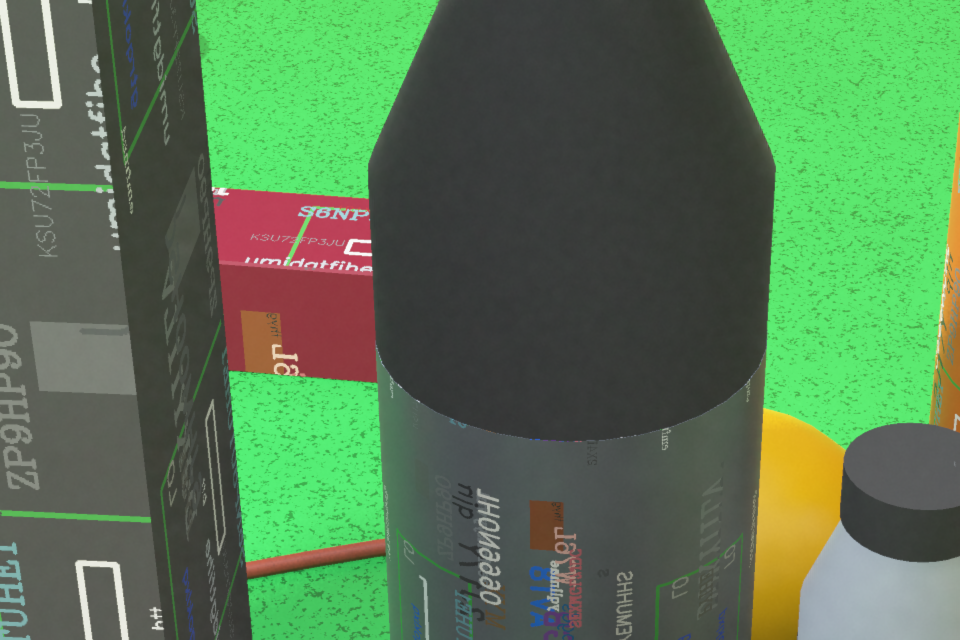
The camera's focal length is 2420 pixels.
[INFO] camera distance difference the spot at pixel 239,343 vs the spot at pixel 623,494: 0.279 m
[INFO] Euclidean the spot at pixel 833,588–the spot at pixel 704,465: 0.060 m
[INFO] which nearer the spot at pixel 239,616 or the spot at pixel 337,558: The spot at pixel 239,616
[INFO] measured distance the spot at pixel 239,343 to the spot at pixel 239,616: 0.298 m
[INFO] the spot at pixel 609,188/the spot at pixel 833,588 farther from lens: The spot at pixel 833,588
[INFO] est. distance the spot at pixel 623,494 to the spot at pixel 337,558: 0.215 m
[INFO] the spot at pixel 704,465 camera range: 0.451 m
